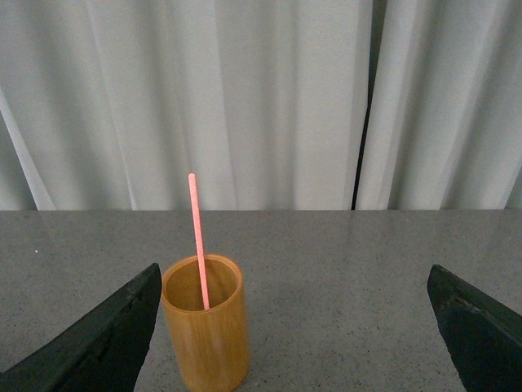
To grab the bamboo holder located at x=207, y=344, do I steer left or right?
left
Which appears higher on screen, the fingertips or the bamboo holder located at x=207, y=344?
the fingertips
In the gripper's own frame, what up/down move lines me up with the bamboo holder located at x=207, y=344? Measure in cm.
18.6 down
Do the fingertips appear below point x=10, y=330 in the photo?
no
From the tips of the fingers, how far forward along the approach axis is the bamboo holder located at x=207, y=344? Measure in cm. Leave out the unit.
11.0
